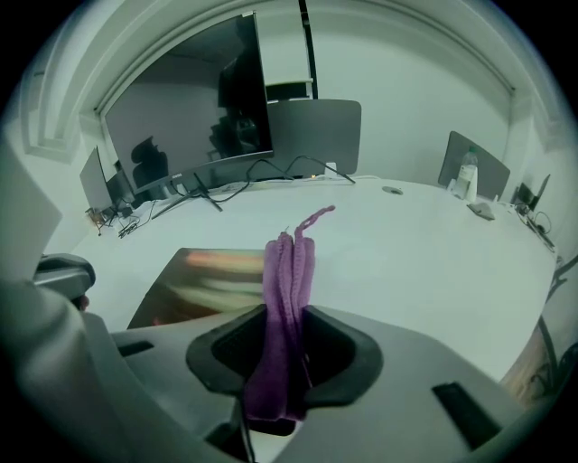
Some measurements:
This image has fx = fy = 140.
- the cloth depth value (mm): 86
